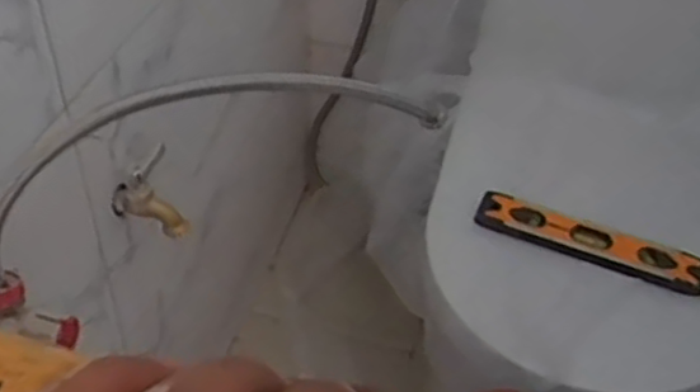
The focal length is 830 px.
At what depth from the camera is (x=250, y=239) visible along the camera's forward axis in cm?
118.4

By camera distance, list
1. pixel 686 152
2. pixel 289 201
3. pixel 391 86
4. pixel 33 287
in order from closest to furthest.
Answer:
pixel 33 287 → pixel 686 152 → pixel 391 86 → pixel 289 201

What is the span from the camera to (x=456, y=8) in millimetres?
1002

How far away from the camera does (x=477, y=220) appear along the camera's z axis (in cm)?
82.9

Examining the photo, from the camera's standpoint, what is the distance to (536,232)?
31.92 inches

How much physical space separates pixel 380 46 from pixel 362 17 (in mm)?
57

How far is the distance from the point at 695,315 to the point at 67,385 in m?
0.71

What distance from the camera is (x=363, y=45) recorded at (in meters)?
1.18

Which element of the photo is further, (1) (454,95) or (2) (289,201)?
(2) (289,201)

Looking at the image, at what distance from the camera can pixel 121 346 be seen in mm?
836

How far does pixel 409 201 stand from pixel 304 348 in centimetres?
36.2

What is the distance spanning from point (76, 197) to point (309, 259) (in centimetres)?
56.2

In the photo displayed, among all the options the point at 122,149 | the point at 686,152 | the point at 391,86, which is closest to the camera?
the point at 122,149

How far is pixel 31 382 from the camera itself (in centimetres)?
18.4

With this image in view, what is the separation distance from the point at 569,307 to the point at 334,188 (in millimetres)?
607

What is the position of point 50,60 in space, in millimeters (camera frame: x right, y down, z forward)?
(-217, -98, 606)

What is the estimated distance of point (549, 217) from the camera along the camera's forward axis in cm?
81.7

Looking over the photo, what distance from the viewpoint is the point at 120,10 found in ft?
2.28

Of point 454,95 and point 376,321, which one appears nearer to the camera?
point 454,95

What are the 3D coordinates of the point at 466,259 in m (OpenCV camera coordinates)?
(0.111, 0.061, 0.789)

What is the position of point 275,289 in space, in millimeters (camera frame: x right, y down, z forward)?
(-113, 141, 1250)

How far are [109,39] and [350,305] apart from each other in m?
0.58

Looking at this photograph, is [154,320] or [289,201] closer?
[154,320]
